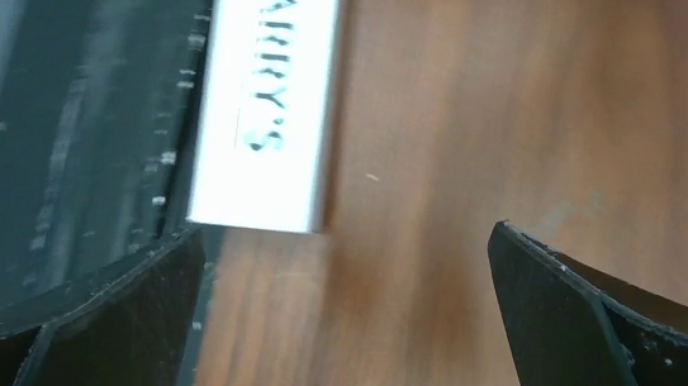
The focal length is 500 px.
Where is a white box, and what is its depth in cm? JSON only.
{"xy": [265, 120], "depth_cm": 23.3}
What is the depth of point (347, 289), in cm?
25.0
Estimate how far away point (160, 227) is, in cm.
26.5
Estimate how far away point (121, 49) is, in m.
0.276
